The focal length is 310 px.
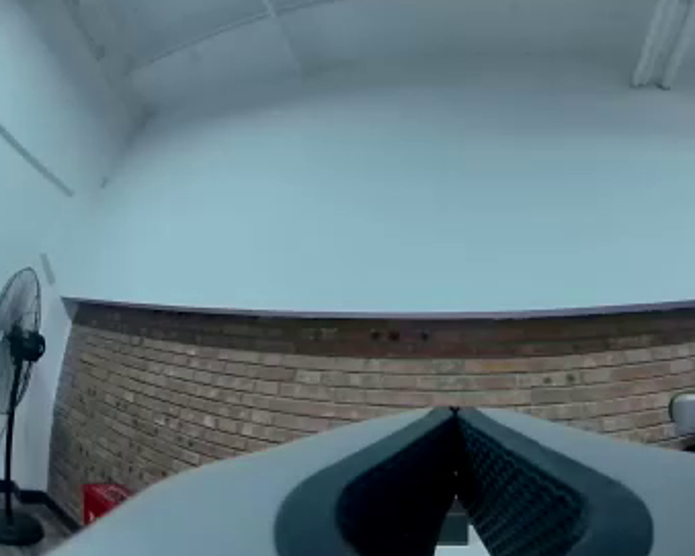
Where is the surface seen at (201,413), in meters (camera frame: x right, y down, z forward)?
(-0.699, 0.614, 1.441)

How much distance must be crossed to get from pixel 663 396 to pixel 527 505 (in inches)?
51.53

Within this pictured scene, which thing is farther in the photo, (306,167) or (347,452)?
(306,167)

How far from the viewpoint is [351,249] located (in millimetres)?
1300

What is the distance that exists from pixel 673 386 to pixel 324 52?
2.780m

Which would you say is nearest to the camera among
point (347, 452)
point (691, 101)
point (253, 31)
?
point (347, 452)

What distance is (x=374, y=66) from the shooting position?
187.5 cm

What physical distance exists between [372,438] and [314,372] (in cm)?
126.8

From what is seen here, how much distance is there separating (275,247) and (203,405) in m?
0.801

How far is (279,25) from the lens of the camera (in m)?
1.782

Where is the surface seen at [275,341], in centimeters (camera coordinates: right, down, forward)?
(-32.2, 27.9, 143.5)

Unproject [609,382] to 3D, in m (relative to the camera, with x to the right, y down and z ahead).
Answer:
(0.909, 0.418, 0.823)

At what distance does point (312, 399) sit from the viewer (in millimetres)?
1263

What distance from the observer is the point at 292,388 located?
1.314 m

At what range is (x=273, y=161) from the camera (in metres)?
1.738

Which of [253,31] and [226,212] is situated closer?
[226,212]

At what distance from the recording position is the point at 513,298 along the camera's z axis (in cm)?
96.8

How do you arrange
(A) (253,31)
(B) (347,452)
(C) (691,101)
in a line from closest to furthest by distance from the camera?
1. (B) (347,452)
2. (C) (691,101)
3. (A) (253,31)

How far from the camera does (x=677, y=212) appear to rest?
2.589 feet

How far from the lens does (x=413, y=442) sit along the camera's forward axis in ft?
0.283

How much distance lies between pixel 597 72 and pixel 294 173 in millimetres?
1938

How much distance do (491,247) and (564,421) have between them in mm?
711

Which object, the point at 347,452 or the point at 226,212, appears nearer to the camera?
the point at 347,452
